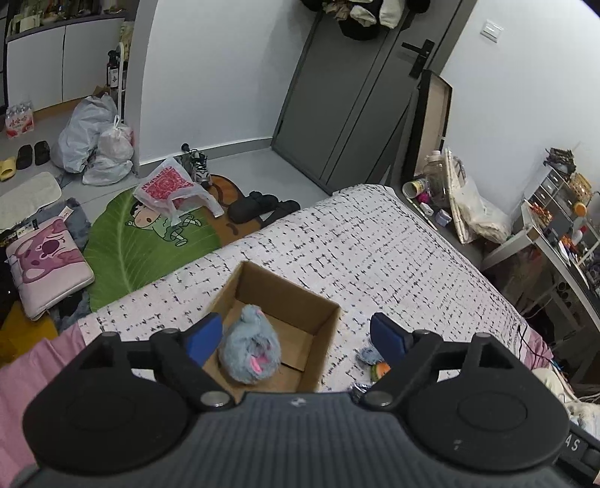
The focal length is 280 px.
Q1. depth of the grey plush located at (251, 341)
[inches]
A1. ~13.2 in

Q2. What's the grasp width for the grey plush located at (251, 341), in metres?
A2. ~0.078 m

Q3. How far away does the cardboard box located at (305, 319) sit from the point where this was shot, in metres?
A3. ~0.410 m

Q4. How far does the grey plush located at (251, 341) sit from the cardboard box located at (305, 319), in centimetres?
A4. ~10.3 cm

